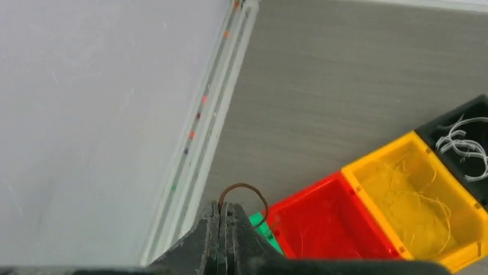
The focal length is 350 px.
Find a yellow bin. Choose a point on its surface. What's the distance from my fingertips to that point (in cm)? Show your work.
Where the fingertips would meet: at (223, 209), depth ≈ 14.9 cm
Yellow bin: at (426, 211), depth ≈ 49.7 cm
Ahead = object depth − fingertip depth = 49.7 − 14.9 = 34.8 cm
Right of the fingertips ≈ 28.7 cm
Down from the fingertips ≈ 4.7 cm
Total distance = √(ahead² + right² + down²) = √(34.8² + 28.7² + 4.7²) = 45.4 cm
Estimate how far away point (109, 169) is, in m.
0.42
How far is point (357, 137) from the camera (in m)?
0.56
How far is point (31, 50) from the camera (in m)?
0.27
